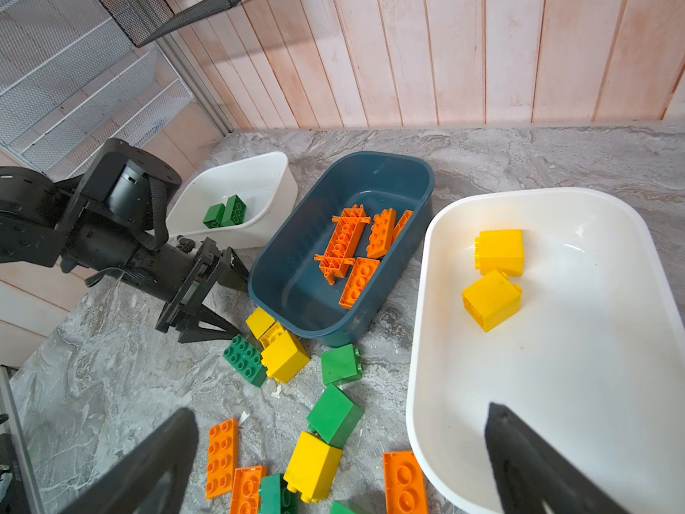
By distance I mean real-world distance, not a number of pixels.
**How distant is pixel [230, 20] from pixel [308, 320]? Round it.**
0.60 m

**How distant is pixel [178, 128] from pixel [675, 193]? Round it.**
0.94 m

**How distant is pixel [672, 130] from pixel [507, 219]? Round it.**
0.22 m

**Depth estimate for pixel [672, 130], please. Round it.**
0.33 m

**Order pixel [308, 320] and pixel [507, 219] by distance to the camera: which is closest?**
pixel [507, 219]

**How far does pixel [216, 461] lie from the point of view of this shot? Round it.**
0.32 m

